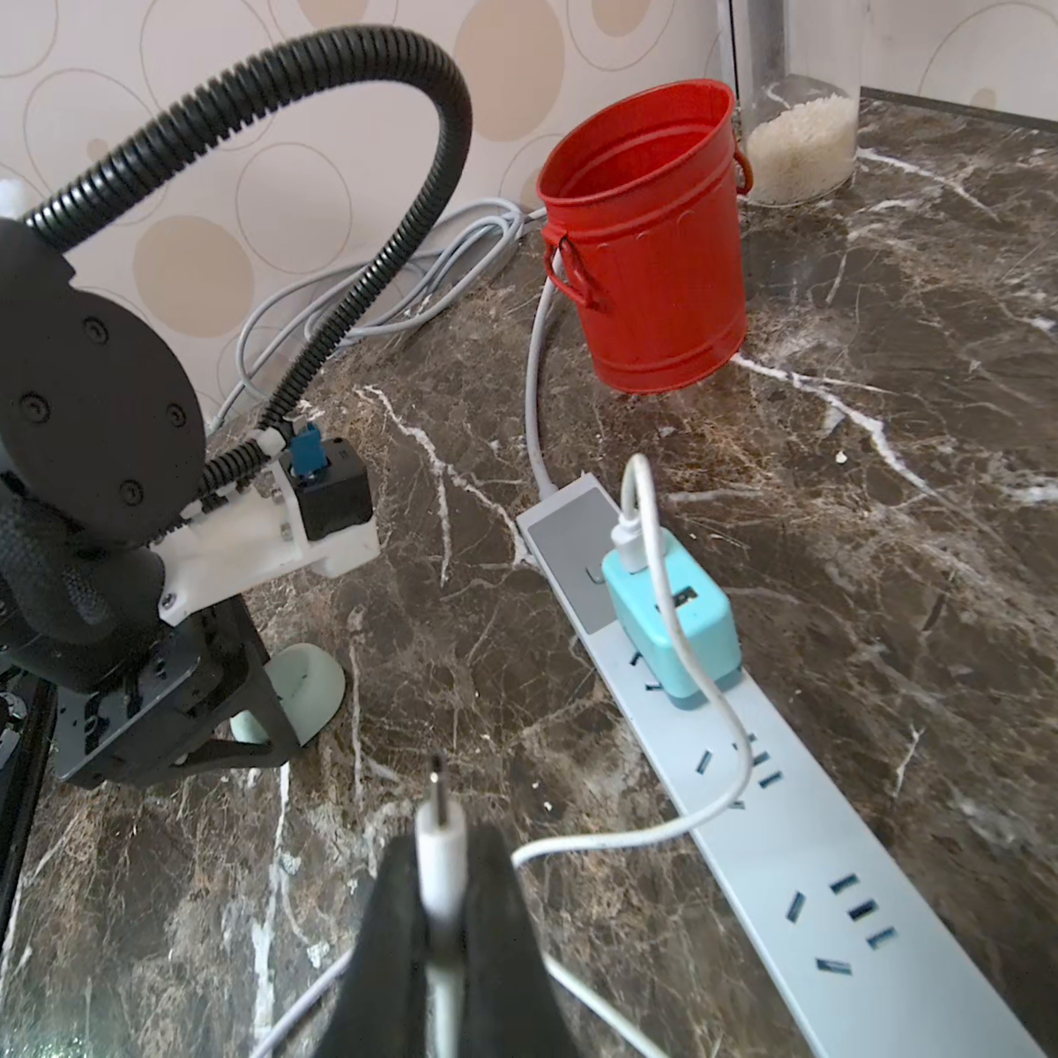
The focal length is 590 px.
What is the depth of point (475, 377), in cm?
43.4
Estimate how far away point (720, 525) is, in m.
0.28
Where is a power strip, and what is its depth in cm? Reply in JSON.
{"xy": [885, 989], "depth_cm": 14.7}
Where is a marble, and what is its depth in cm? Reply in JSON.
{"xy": [979, 468], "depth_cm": 24.3}
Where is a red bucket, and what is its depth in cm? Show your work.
Pixel: (638, 185)
Edges: (546, 249), (738, 229)
Size in the image = sqrt((738 - 546)^2 + (249 - 229)^2) = 193 px
Actual size ≈ 9.5 cm
Depth = focal length * actual size / size in the image = 590 * 9.5 / 193 = 29.0 cm
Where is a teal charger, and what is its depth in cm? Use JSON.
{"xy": [704, 604], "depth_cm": 17.7}
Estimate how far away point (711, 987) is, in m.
0.18
